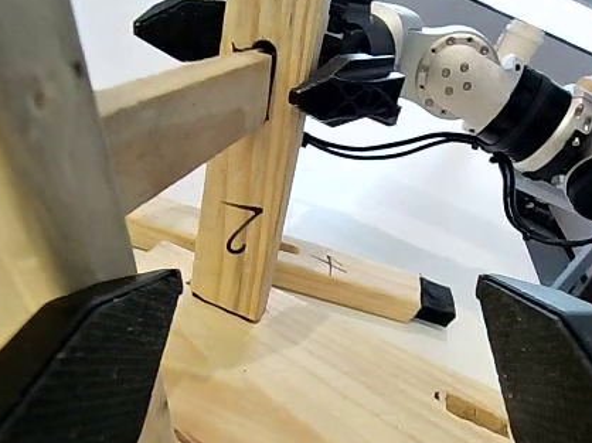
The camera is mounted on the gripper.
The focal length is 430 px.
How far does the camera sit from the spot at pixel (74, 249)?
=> Roughly 0.079 meters
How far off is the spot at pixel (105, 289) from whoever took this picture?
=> Roughly 0.077 meters
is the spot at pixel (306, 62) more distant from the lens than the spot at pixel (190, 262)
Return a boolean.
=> False
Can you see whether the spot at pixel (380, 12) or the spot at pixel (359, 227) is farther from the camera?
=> The spot at pixel (359, 227)
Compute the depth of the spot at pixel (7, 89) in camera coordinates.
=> Roughly 0.067 meters
